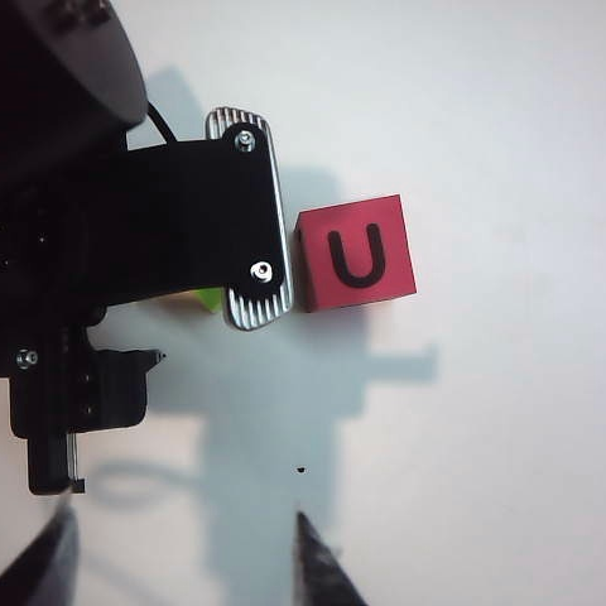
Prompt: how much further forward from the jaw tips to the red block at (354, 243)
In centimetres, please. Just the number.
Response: 19.8

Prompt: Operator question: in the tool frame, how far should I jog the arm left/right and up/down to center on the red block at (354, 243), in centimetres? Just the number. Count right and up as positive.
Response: 6.3, -4.3

